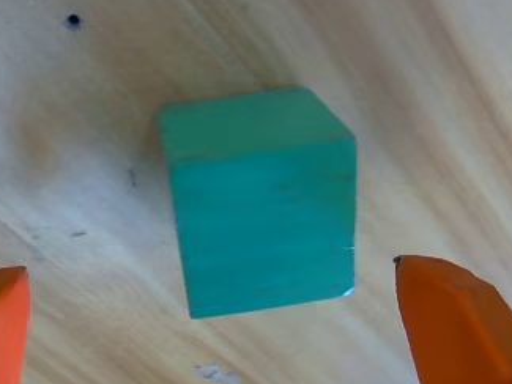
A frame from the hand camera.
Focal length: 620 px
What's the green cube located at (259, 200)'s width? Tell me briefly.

Width-wise, the green cube located at (259, 200) comes in at 0.040 m.

